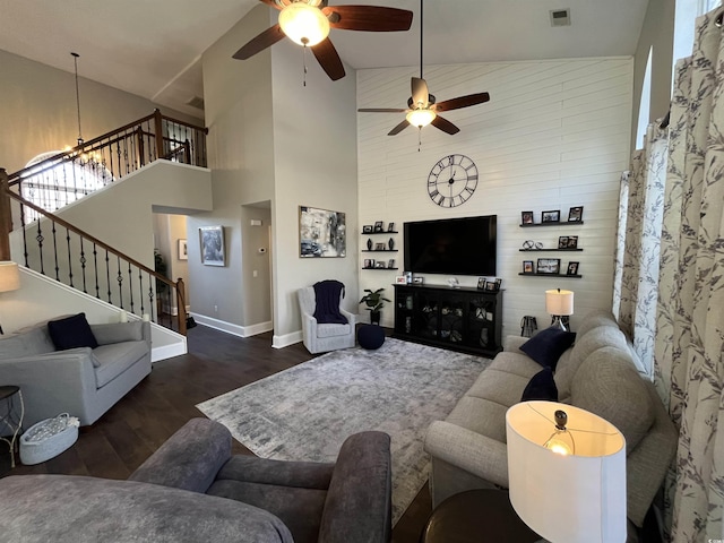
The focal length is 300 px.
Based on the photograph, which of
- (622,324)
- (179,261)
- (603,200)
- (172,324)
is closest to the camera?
(622,324)

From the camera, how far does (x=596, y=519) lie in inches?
27.9

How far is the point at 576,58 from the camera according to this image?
402 cm

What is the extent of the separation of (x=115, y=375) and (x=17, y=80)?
21.7 ft

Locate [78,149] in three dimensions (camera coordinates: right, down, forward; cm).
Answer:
(-448, -192, 478)

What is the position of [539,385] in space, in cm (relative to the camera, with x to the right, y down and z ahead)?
(100, 64, 171)

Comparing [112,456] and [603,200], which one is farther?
[603,200]

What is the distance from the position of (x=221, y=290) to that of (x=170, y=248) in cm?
271

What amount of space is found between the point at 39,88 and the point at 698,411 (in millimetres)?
9657

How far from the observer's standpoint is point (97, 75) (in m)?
6.39

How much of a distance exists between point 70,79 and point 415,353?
8.72 m

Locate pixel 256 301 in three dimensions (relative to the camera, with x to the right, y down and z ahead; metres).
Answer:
(-1.94, 0.55, 5.55)

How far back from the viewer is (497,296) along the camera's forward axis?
4.40 meters

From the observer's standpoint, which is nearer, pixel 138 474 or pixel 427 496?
pixel 138 474

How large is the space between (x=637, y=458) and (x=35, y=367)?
397 centimetres

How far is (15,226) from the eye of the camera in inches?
212

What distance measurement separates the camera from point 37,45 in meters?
5.35

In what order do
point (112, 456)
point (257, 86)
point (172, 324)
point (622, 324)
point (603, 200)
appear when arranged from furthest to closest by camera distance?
point (172, 324), point (257, 86), point (603, 200), point (622, 324), point (112, 456)

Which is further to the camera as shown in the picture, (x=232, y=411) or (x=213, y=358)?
(x=213, y=358)

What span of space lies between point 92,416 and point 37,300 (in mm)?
1754

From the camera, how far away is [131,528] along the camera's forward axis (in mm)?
556

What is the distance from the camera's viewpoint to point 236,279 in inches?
213

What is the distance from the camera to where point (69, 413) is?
252cm
